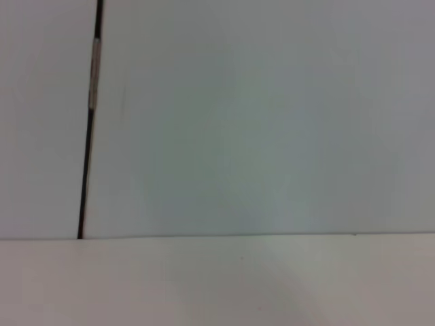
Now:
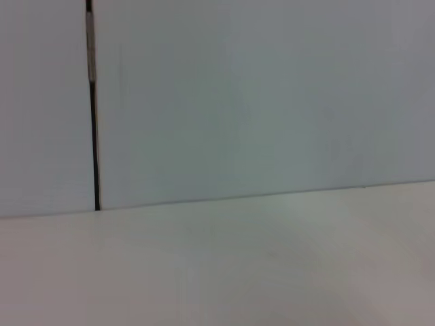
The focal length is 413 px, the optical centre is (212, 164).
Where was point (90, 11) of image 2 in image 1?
[98, 38]
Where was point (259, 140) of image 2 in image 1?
[258, 181]
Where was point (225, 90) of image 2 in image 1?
[229, 130]
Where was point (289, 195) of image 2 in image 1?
[281, 238]
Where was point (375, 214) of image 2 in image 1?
[365, 268]
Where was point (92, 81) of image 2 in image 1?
[91, 108]
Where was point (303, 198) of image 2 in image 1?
[294, 244]
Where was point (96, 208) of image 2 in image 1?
[78, 237]
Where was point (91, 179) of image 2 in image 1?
[77, 206]
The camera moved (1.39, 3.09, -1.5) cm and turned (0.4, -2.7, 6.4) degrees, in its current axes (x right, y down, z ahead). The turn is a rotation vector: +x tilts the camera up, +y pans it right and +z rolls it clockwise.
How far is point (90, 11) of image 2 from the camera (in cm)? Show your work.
Same point in image 1: (98, 38)
Lens distortion: small
With the camera's turn undone = (98, 38) rotated by (-0.4, 2.7, -6.4) degrees = (106, 55)
Shift in y = 55 - 11 = 44 px
Pixels from centre = 55 - 164 = -109 px
Depth = (focal length × move down - pixels from centre × move ahead) / shift = (413 × 3.09 - (-109) × (-1.5)) / 44 = (1276.17 - 163.5) / 44 = 1112.67 / 44 = 25.3 cm
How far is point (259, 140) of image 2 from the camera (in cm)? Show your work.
Same point in image 1: (258, 181)
Lens distortion: small
With the camera's turn undone = (258, 181) rotated by (-0.4, 2.7, -6.4) degrees = (280, 178)
Shift in y = 178 - 140 = 38 px
Pixels from centre = 178 - 164 = 14 px
Depth = (focal length × move down - pixels from centre × move ahead) / shift = (413 × 3.09 - 14 × (-1.5)) / 38 = (1276.17 - (-21)) / 38 = 1297.17 / 38 = 34.1 cm
